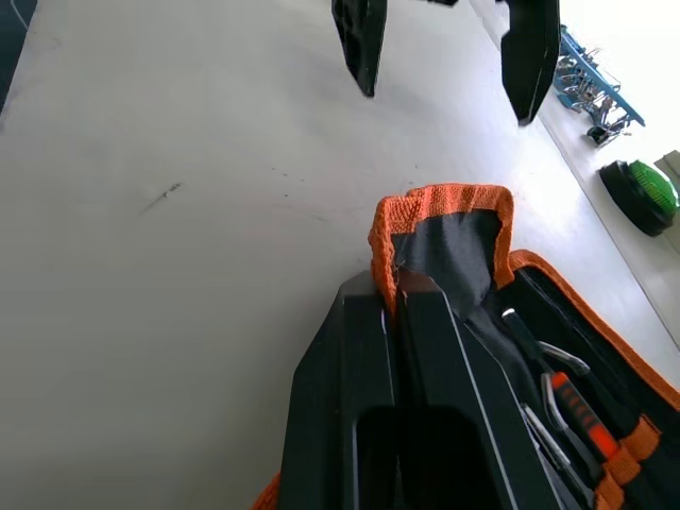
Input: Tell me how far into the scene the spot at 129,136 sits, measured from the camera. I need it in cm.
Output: 12.4 cm.
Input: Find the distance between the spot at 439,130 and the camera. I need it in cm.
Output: 23.5 cm.
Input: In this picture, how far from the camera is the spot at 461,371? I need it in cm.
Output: 6.1 cm.
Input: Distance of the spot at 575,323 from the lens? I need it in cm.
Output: 16.9 cm.
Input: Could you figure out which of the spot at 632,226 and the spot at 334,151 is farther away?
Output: The spot at 632,226.
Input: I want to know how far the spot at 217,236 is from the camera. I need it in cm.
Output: 12.0 cm.
